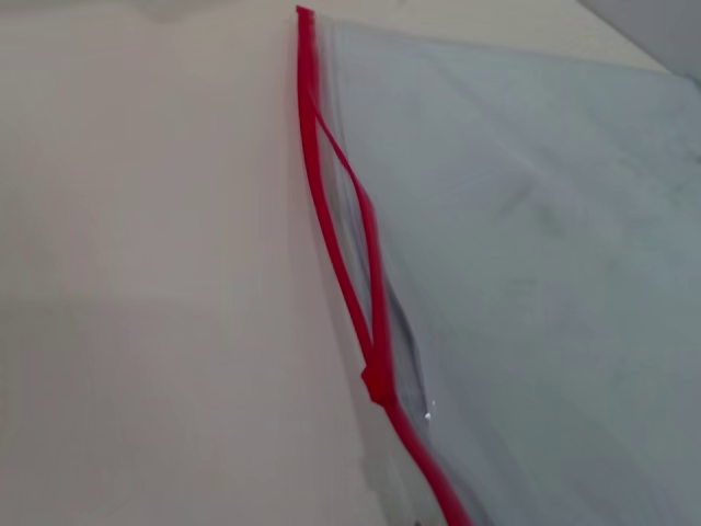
Query: Tell me the distance from the camera to the zipper at (330,230). Round it.
Result: 27 cm
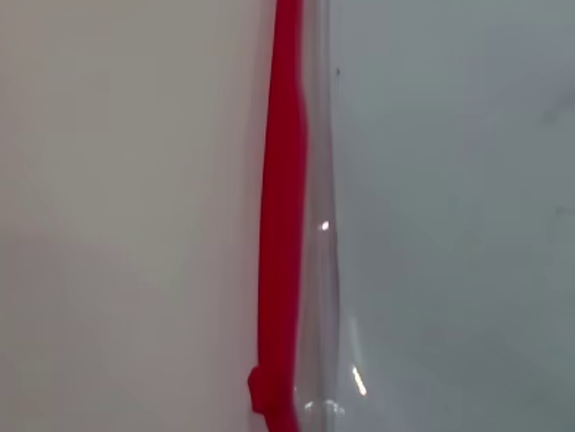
Query: Tell me the distance from the camera to the bag at (533,237). Round it.
Result: 27 cm
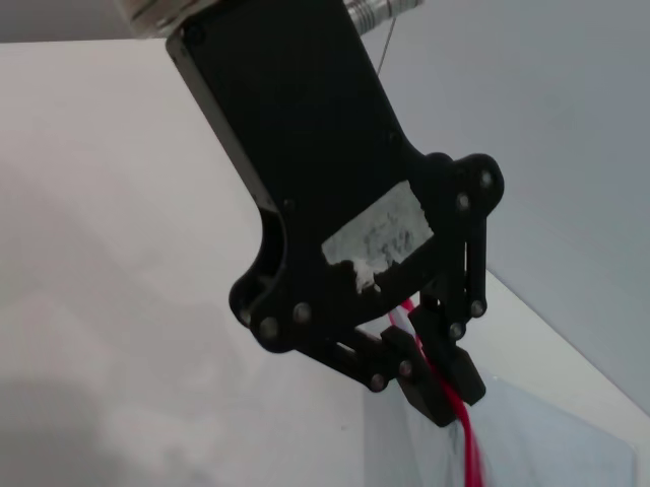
Query: Tell me the distance from the camera to pixel (461,105). Round it.
Result: 53 cm
